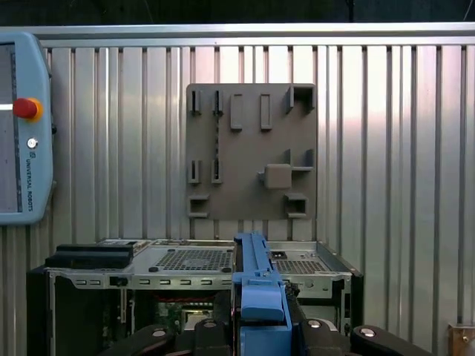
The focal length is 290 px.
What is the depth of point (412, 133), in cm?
47.0
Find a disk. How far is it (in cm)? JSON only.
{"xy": [256, 297], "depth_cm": 12.2}
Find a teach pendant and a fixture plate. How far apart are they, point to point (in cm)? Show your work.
Teach pendant: pixel (22, 126), depth ≈ 43.7 cm
Fixture plate: pixel (252, 152), depth ≈ 46.5 cm
Offset across the image ≈ 35.0 cm
Depth offset = 46.5 − 43.7 = 2.8 cm
Distance = √(offset across the image² + depth offset²) = √(35.0² + 2.8²) = 35.1 cm
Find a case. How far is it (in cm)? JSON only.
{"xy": [194, 271], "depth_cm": 32.2}
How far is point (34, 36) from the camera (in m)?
0.44
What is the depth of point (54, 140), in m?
0.48
